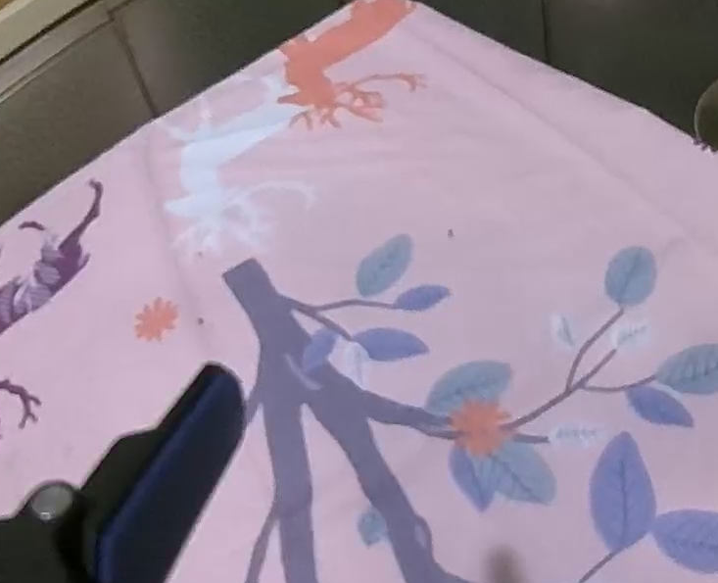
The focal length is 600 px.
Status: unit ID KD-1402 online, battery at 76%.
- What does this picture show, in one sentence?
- A dark gripper part reaches in over a pink cloth printed with branches, leaves, flowers and animal-like figures, spread on a dark surface.
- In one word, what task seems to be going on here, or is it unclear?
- Unclear
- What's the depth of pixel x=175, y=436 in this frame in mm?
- Roughly 98 millimeters.
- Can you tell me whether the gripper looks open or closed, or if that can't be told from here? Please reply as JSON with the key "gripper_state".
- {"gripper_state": "can't tell"}
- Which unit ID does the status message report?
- It's KD-1402.
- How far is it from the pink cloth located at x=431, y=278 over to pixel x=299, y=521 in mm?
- Roughly 140 millimeters.
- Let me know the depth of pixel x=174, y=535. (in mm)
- Roughly 93 millimeters.
